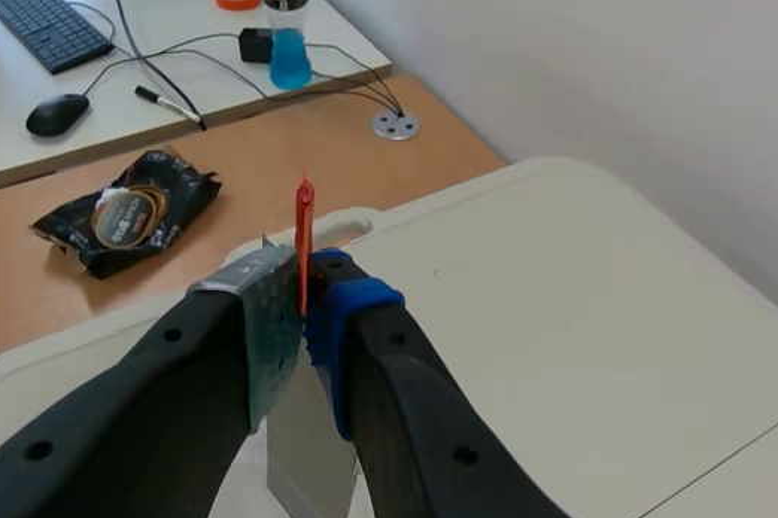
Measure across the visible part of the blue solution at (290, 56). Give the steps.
Physical size ≈ 9.1 cm
Edge pixels: (290, 29), (290, 88)
Size in the image = 88 − 29 = 59 px
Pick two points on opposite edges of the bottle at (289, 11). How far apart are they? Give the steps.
Physical size ≈ 5.4 cm
Edge pixels: (269, 13), (305, 10)
Size in the image = √((305 − 269)² + (13 − 10)²) = 36 px
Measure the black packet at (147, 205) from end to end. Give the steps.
Physical size ≈ 18.1 cm
Edge pixels: (75, 251), (200, 173)
Size in the image = √((200 − 75)² + (251 − 173)²) = 147 px
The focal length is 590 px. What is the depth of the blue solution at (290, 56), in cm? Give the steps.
Depth = focal length × physical size ÷ size in the image = 590 × 9.1 ÷ 59 = 91.0 cm
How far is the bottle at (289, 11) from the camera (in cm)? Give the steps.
Depth = focal length × physical size ÷ size in the image = 590 × 5.4 ÷ 36 = 88.5 cm
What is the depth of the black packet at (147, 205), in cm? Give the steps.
Depth = focal length × physical size ÷ size in the image = 590 × 18.1 ÷ 147 = 72.6 cm
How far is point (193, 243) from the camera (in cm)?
73.7
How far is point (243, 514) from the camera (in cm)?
31.7
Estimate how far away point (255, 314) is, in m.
0.107
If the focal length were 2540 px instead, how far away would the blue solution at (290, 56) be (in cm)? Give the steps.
Depth = focal length × physical size ÷ size in the image = 2540 × 9.1 ÷ 59 = 391.8 cm
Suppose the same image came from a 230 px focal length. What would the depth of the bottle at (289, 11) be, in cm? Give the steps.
Depth = focal length × physical size ÷ size in the image = 230 × 5.4 ÷ 36 = 34.5 cm
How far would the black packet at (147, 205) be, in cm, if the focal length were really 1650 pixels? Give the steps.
Depth = focal length × physical size ÷ size in the image = 1650 × 18.1 ÷ 147 = 203.2 cm
